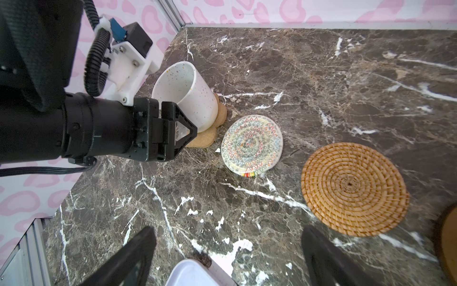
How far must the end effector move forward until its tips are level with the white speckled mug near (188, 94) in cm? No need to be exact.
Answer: 18
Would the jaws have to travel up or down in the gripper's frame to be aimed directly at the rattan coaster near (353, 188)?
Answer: down
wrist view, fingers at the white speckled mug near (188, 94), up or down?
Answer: up
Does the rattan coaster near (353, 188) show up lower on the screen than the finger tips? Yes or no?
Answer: no
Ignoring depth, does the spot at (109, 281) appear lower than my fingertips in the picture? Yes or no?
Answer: yes
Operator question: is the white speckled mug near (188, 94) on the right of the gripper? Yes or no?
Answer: no
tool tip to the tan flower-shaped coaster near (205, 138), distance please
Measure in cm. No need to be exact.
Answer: 23
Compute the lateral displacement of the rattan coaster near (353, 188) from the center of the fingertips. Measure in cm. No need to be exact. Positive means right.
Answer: +16
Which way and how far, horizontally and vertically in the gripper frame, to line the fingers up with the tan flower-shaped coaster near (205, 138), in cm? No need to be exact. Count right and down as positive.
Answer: -4, +5
